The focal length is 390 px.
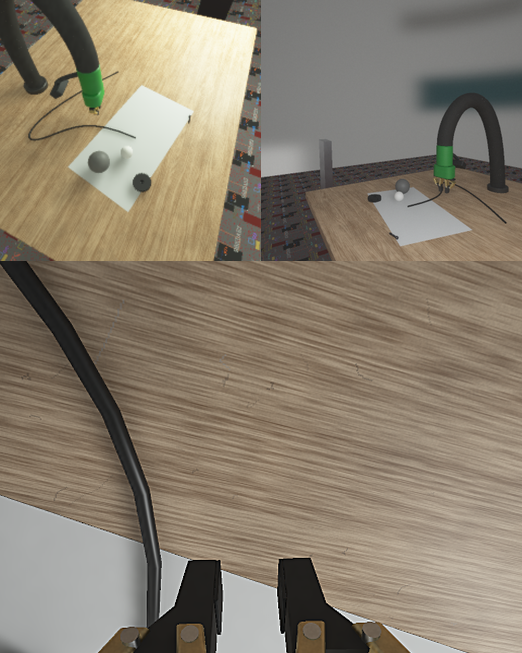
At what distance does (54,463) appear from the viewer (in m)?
0.147

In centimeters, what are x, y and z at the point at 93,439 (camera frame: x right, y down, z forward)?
(-6.2, -0.6, 14.1)

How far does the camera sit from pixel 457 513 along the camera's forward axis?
162mm

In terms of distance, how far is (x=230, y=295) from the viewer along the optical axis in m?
0.116

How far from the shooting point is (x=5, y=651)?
8.39 inches

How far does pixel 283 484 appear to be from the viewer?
6.03 inches

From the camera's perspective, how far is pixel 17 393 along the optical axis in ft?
0.431

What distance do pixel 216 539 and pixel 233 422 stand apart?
0.058m

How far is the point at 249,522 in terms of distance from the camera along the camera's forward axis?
16.4cm

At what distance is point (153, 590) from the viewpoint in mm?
176

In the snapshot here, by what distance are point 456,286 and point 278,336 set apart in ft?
0.174

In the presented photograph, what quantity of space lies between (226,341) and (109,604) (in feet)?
0.479

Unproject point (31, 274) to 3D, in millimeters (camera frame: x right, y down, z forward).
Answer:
(-64, -50, 108)

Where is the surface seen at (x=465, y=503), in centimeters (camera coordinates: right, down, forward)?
(8.3, 1.9, 15.9)

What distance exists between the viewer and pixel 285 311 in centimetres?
11.9
